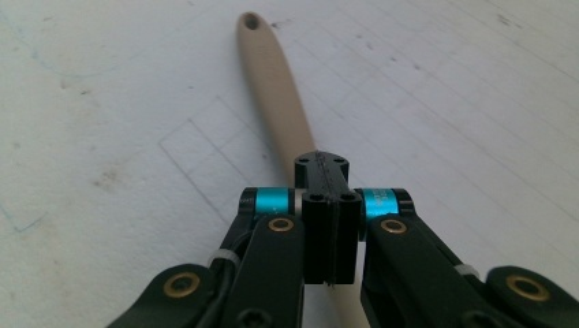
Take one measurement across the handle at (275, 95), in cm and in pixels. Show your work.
Real span ≈ 2.3 cm
Edges: (256, 103), (296, 88)
Apparent span = sqrt((296 - 256)^2 + (103 - 88)^2) = 43 px
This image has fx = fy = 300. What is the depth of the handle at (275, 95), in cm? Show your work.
Depth = focal length * real span / apparent span = 300 * 2.3 / 43 = 16.0 cm
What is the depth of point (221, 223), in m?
0.136
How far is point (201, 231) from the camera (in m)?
0.134
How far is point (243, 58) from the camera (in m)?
0.169
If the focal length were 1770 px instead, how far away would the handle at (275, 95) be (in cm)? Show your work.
Depth = focal length * real span / apparent span = 1770 * 2.3 / 43 = 94.7 cm
